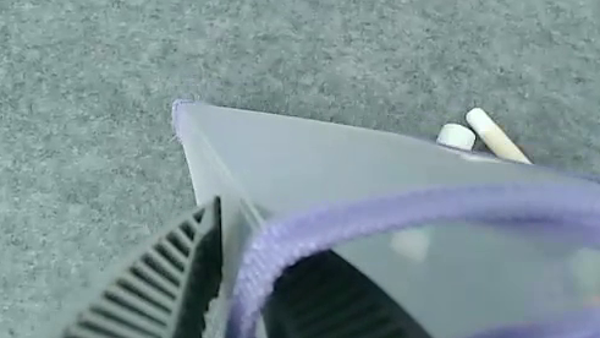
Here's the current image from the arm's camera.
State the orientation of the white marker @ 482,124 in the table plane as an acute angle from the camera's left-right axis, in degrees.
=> 51
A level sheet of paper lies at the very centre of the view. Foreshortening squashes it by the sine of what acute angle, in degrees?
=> 74
